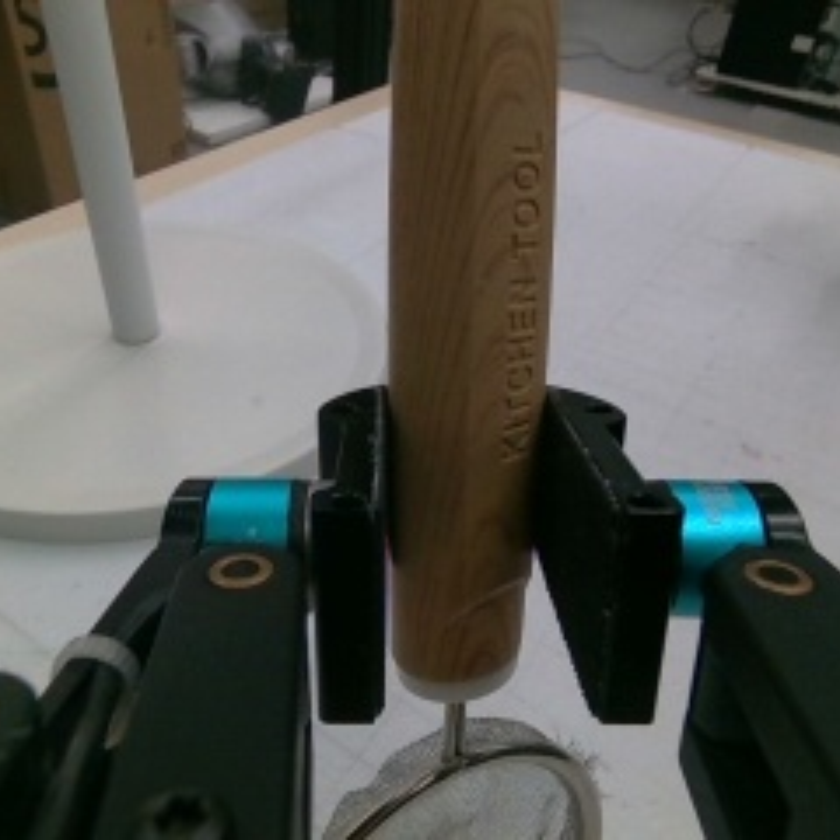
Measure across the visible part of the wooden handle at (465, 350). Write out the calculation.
True size: about 1.8 cm
Opposite edges: (388, 349), (542, 352)
Size in the image = sqrt((542 - 388)^2 + (352 - 349)^2) = 154 px
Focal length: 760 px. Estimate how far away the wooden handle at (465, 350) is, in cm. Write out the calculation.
Depth = focal length * true size / size in the image = 760 * 1.8 / 154 = 8.9 cm
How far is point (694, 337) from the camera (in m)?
0.363
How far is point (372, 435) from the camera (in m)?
0.087
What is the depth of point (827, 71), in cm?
293.5
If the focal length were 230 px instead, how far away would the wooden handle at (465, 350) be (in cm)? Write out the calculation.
Depth = focal length * true size / size in the image = 230 * 1.8 / 154 = 2.7 cm
